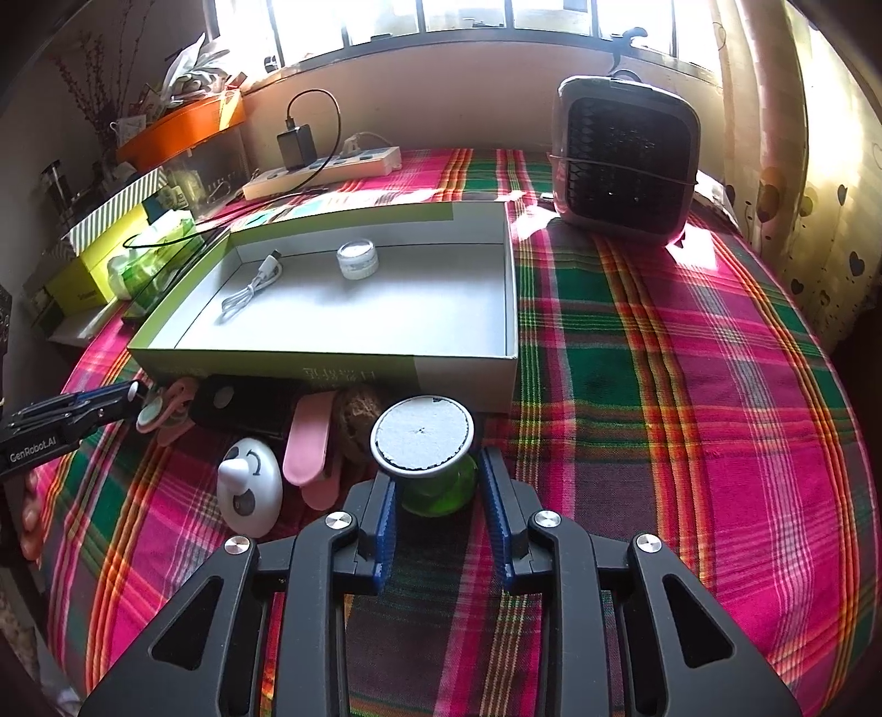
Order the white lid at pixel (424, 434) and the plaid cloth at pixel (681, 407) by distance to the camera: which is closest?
the white lid

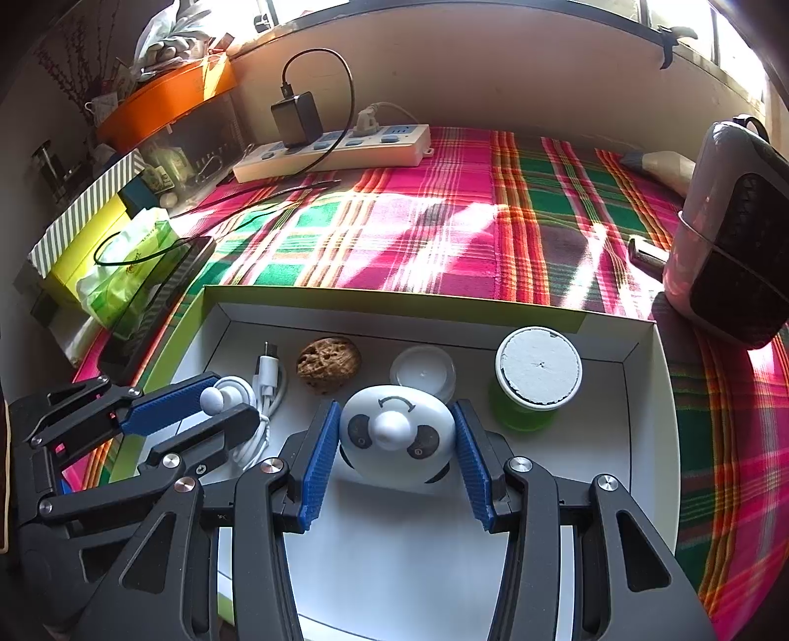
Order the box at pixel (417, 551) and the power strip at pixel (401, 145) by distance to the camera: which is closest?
the box

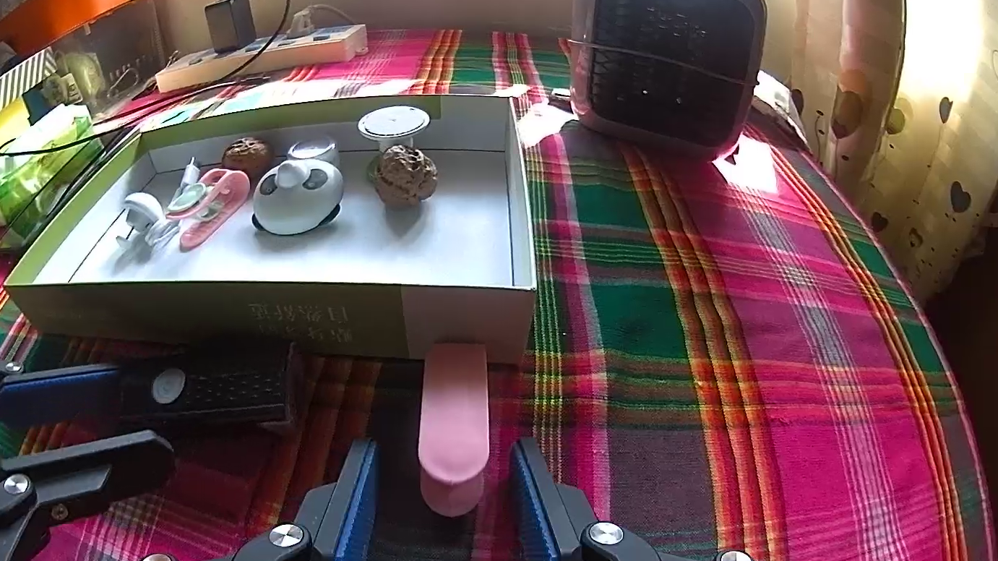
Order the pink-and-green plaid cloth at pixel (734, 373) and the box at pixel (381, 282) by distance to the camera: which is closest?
the box

